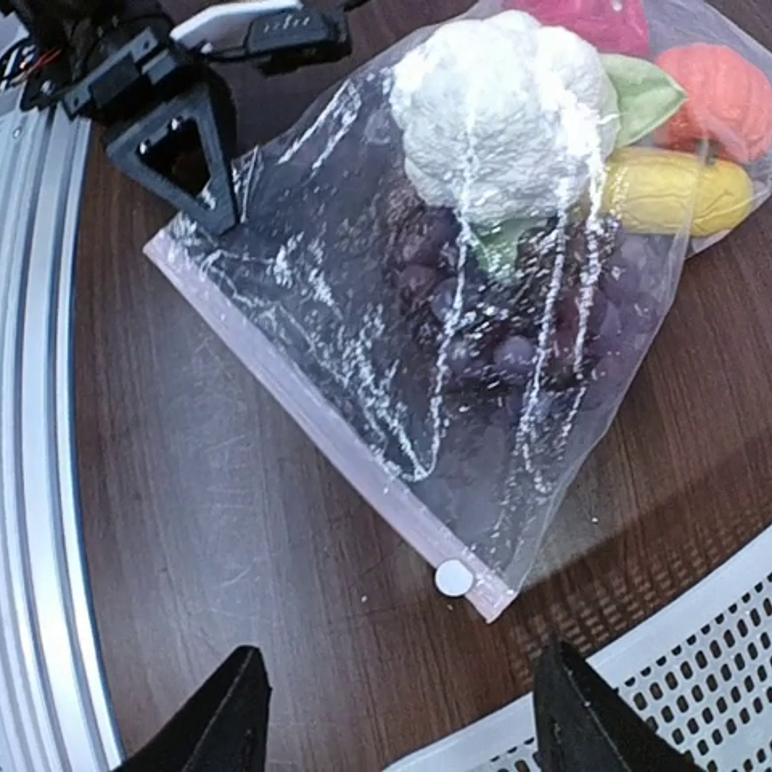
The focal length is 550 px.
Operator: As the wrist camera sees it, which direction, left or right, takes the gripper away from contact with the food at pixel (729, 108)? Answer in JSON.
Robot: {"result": "left"}
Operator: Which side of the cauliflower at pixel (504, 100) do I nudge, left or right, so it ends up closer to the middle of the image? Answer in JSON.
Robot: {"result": "right"}
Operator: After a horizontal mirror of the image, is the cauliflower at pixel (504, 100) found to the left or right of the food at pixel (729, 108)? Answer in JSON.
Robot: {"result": "right"}
